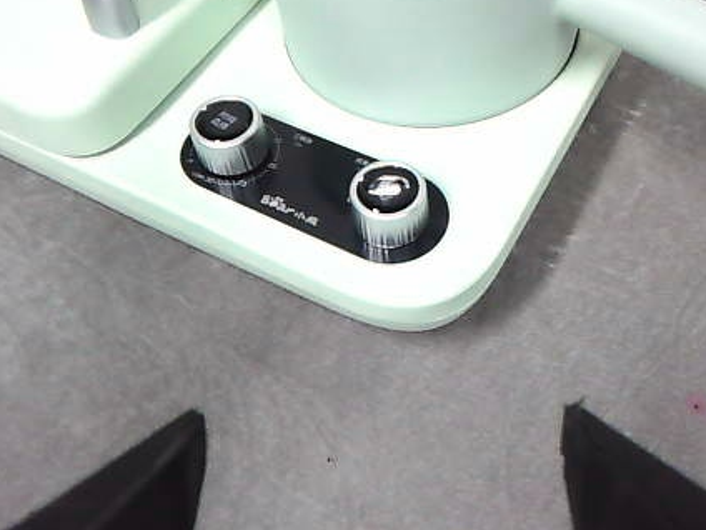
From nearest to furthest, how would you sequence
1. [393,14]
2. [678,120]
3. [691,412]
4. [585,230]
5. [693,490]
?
[693,490]
[393,14]
[691,412]
[585,230]
[678,120]

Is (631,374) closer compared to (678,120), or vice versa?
(631,374)

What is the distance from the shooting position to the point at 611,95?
434mm

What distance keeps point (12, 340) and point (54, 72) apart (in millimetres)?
133

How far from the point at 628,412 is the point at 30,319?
0.29 metres

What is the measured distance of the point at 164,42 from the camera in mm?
366

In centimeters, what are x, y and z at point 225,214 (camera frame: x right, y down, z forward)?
(-5.7, -2.3, 33.9)

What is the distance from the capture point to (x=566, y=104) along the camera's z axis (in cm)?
36.0

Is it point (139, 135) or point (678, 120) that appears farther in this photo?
point (678, 120)

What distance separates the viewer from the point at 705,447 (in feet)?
1.05

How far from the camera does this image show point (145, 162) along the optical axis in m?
0.36

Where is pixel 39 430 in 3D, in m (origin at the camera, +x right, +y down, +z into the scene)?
(-0.143, 0.076, 0.352)

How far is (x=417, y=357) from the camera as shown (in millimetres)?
354

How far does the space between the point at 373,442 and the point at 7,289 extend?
209mm

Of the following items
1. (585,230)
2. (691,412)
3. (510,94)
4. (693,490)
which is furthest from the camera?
(585,230)

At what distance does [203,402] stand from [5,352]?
0.11m

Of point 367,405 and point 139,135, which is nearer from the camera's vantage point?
point 367,405

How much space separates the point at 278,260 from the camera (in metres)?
0.33

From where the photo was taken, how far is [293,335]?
0.37 meters

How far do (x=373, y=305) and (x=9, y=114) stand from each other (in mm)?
197

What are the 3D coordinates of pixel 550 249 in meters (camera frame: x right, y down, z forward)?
(0.101, -0.008, 0.380)

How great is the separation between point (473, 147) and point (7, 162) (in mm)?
276

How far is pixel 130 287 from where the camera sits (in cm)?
39.0
